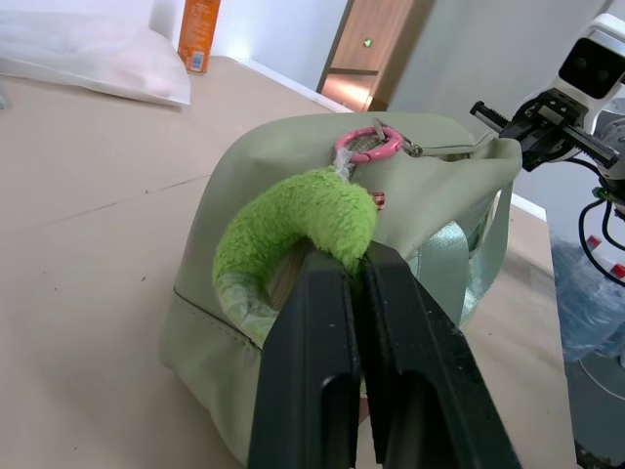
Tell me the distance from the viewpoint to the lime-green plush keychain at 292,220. 3.8 inches.
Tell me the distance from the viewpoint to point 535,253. 22.0 inches.
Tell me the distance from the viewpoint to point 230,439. 6.4 inches.
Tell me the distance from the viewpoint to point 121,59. 19.1 inches.
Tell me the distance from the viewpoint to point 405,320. 2.5 inches.
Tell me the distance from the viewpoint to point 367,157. 5.2 inches.
